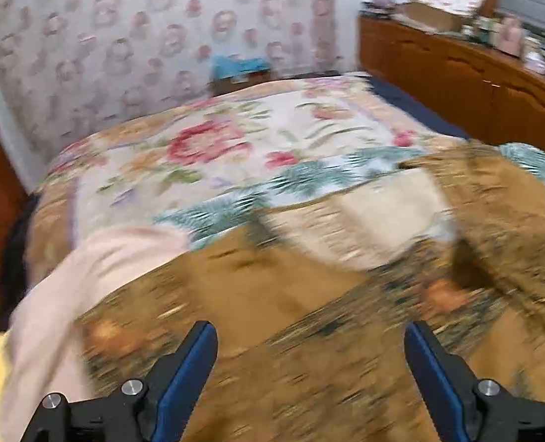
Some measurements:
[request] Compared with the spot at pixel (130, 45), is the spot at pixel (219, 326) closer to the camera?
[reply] yep
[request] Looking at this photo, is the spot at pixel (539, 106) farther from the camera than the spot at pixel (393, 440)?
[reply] yep
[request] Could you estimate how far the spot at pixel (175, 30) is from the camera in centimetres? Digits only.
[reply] 144.6
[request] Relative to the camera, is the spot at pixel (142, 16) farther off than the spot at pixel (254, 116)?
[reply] yep
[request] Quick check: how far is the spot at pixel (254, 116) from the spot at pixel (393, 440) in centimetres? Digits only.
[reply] 104.4
